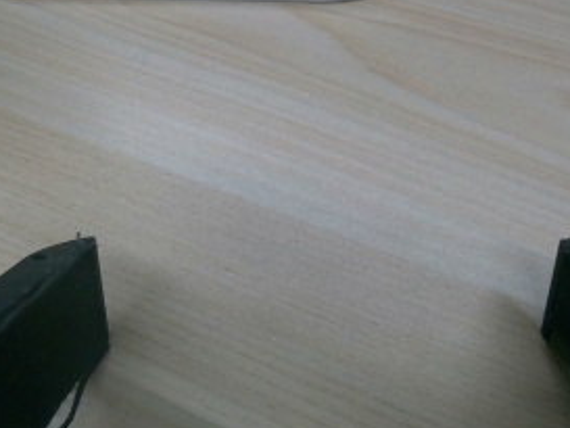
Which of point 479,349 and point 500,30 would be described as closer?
point 479,349

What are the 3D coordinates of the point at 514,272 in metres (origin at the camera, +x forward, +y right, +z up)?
(0.104, 0.053, -0.014)

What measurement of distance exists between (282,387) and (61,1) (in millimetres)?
141

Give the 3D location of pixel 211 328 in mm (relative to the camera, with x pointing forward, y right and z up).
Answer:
(99, -16, -25)

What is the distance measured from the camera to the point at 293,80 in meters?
0.133

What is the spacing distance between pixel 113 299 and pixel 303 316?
43mm

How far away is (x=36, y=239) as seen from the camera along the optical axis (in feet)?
0.359

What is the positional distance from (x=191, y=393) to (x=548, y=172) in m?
0.103

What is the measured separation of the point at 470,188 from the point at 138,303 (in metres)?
0.085

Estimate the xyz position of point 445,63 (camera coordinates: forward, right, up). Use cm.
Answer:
(13.5, 4.8, 4.5)

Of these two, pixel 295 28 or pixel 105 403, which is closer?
pixel 105 403

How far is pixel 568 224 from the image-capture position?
4.34 inches

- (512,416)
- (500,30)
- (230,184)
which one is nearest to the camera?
(512,416)

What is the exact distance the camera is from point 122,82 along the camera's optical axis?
13.3 cm

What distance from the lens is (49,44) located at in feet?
0.461

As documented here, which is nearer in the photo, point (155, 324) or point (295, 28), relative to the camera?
point (155, 324)

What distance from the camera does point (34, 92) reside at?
13.2 cm

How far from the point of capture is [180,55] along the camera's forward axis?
13.8 centimetres

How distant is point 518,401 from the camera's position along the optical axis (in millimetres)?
91

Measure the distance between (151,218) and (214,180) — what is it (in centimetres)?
1.8

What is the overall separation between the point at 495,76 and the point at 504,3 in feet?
0.109

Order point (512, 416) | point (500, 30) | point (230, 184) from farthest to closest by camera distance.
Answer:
point (500, 30) > point (230, 184) > point (512, 416)

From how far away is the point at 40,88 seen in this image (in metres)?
0.132
